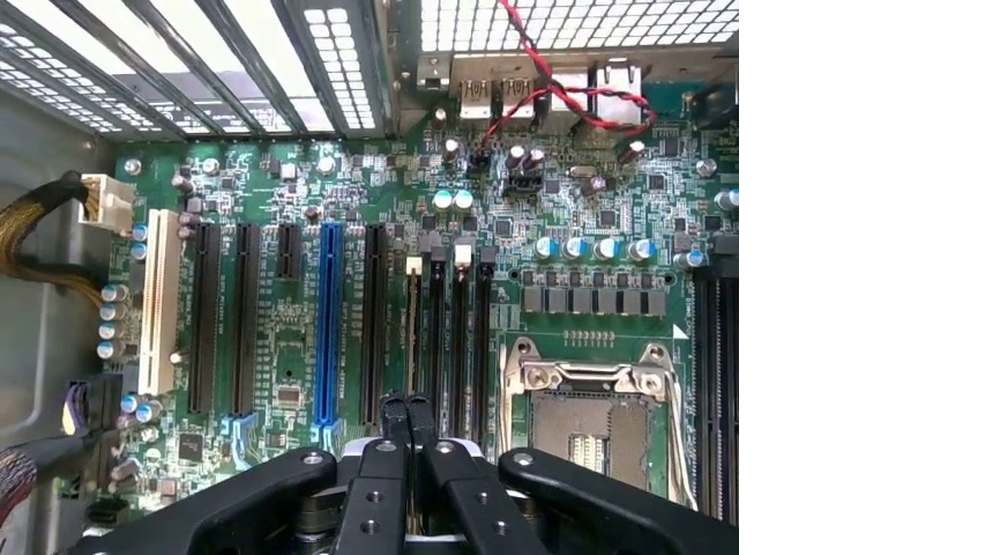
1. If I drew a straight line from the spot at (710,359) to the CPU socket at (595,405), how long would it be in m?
0.051 meters
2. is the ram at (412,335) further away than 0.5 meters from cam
No
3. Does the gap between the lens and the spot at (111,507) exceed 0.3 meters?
No
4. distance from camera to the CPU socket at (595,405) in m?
0.196 meters
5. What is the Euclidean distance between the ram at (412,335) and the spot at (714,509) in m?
0.144 meters
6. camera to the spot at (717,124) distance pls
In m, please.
0.195 meters
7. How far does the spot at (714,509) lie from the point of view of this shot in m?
0.187 meters
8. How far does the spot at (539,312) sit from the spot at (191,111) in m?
0.176 meters
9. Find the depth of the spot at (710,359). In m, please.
0.190 meters
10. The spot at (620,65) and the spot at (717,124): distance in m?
0.059 meters
